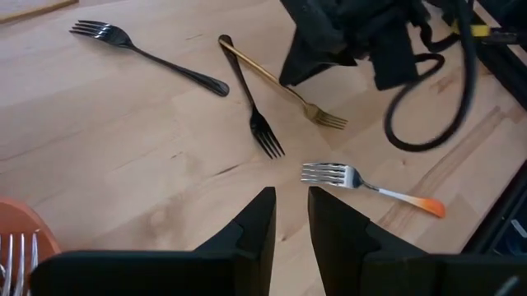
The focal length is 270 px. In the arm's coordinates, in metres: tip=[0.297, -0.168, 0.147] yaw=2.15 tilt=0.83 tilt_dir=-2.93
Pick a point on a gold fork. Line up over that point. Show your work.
Gold fork: at (321, 117)
Where the gripper would land: (215, 236)
Gap right in the picture ≈ 0.122 m
Gap up in the picture ≈ 0.146 m
Picture right, in the arm's axes = (cos(yaw), sin(yaw)) = (cos(2.15), sin(2.15)) = (-0.547, 0.837)
Picture up, in the arm's axes = (-sin(yaw), cos(yaw)) = (-0.837, -0.547)
Move = gap right × picture right + gap up × picture up = 0.122 × (-0.547, 0.837) + 0.146 × (-0.837, -0.547) = (-0.189, 0.022) m
Target = tip + move = (0.297, -0.168) + (-0.189, 0.022) = (0.108, -0.146) m
Distance to move = √((-0.189)² + 0.022²) = 0.190 m
Lined up to begin with (within 0.02 m)? 0.190 ≥ 0.02, so no
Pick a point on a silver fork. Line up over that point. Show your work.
Silver fork: at (338, 175)
Where the gripper would land: (215, 236)
Gap right in the picture ≈ 0.120 m
Gap up in the picture ≈ 0.063 m
Picture right, in the arm's axes = (cos(yaw), sin(yaw)) = (cos(2.15), sin(2.15)) = (-0.547, 0.837)
Picture up, in the arm's axes = (-sin(yaw), cos(yaw)) = (-0.837, -0.547)
Move = gap right × picture right + gap up × picture up = 0.120 × (-0.547, 0.837) + 0.063 × (-0.837, -0.547) = (-0.118, 0.066) m
Target = tip + move = (0.297, -0.168) + (-0.118, 0.066) = (0.179, -0.102) m
Distance to move = √((-0.118)² + 0.066²) = 0.135 m
Lined up to begin with (within 0.02 m)? 0.135 ≥ 0.02, so no
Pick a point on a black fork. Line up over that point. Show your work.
Black fork: at (97, 30)
Where the gripper would land: (215, 236)
Gap right in the picture ≈ -0.140 m
Gap up in the picture ≈ 0.202 m
Picture right, in the arm's axes = (cos(yaw), sin(yaw)) = (cos(2.15), sin(2.15)) = (-0.547, 0.837)
Picture up, in the arm's axes = (-sin(yaw), cos(yaw)) = (-0.837, -0.547)
Move = gap right × picture right + gap up × picture up = -0.140 × (-0.547, 0.837) + 0.202 × (-0.837, -0.547) = (-0.092, -0.228) m
Target = tip + move = (0.297, -0.168) + (-0.092, -0.228) = (0.205, -0.396) m
Distance to move = √((-0.092)² + (-0.228)²) = 0.246 m
Lined up to begin with (within 0.02 m)? 0.246 ≥ 0.02, so no
